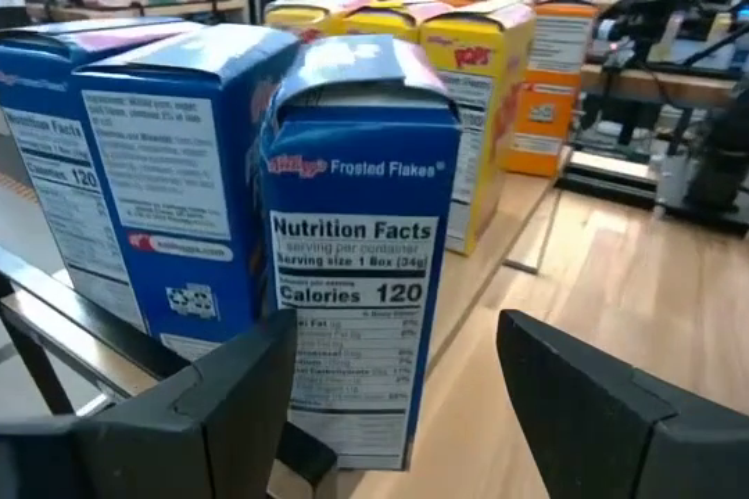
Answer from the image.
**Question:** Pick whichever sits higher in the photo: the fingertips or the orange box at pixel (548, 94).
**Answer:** the orange box at pixel (548, 94)

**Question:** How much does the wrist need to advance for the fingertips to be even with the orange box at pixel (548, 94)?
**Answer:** roughly 25.1 centimetres

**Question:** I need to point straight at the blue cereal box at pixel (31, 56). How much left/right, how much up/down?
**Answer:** 11.1 centimetres to the left, 6.6 centimetres up

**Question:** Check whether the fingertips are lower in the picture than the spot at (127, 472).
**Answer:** no

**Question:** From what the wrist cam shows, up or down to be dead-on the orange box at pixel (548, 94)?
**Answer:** up

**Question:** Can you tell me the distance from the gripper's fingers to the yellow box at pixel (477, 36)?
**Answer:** roughly 15.7 centimetres

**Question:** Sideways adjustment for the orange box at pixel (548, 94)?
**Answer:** 12.5 centimetres to the right

